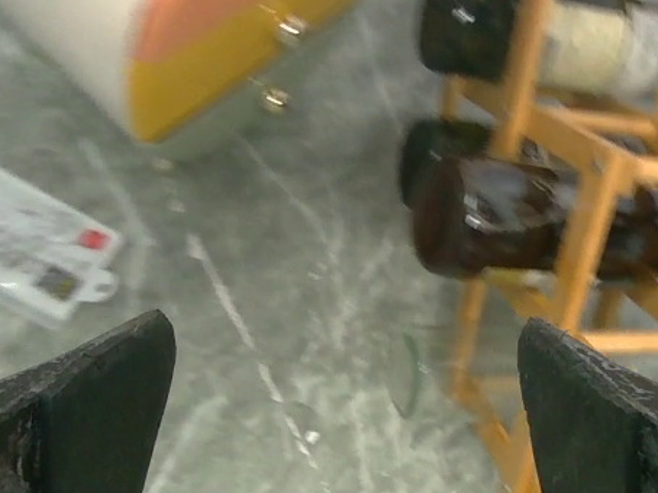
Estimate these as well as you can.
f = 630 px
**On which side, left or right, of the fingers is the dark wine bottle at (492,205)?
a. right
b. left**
a.

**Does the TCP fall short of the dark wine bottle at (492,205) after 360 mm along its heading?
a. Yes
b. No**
b.

